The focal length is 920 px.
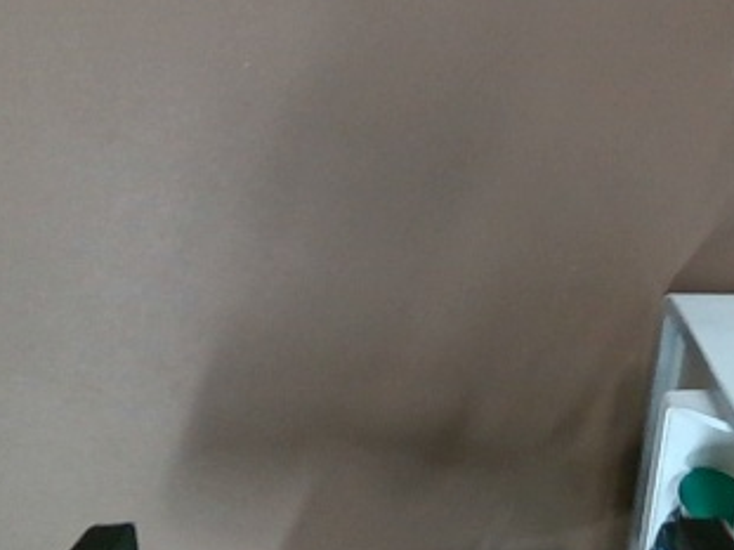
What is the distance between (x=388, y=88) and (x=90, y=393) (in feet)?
0.829

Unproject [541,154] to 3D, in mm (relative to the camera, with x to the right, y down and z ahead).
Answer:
(91, -63, 468)

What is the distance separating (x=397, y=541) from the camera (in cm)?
61.4

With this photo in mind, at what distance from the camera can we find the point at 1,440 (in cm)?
56.9

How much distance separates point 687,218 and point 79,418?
369mm

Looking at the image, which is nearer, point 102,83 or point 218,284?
point 102,83

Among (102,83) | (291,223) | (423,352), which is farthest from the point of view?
(423,352)

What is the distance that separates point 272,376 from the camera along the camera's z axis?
1.786ft

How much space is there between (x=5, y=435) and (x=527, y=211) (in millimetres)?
332

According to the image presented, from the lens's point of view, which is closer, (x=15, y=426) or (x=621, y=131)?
(x=621, y=131)

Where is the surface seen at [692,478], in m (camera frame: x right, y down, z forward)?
(0.173, 0.107, 0.476)

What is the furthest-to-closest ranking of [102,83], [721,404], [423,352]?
[423,352] → [102,83] → [721,404]

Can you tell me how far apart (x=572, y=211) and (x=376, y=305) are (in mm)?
121

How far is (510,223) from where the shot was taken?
48.9cm

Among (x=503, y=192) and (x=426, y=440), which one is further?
(x=426, y=440)

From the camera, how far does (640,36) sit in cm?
43.4

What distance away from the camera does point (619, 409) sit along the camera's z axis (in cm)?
55.5

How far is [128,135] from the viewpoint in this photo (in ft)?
1.537

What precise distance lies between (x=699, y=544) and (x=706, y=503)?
0.358 m

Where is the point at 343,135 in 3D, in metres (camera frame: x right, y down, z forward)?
(-0.011, -0.071, 0.466)

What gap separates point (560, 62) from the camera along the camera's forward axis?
0.442 m

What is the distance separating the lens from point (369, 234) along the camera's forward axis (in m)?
0.495

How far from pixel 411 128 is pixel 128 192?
150mm
